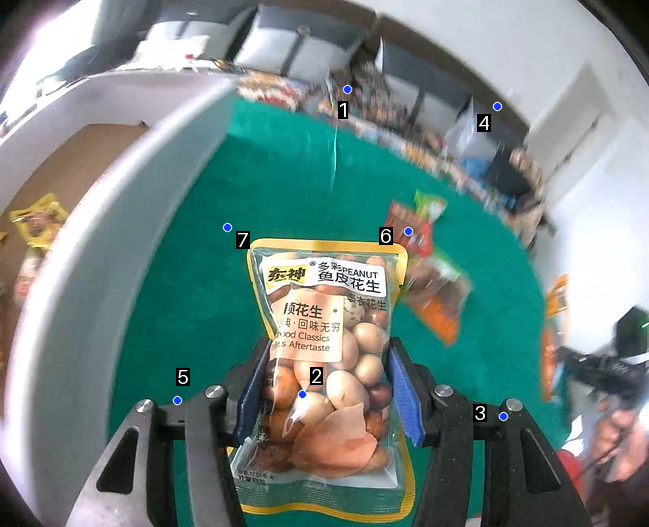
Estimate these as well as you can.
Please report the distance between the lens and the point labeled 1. 799 mm
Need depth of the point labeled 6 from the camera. 353 mm
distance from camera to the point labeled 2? 88 mm
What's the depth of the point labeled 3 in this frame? 57 mm
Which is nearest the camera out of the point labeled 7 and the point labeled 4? the point labeled 7
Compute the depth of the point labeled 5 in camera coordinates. 143 mm
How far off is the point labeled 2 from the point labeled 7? 205 mm
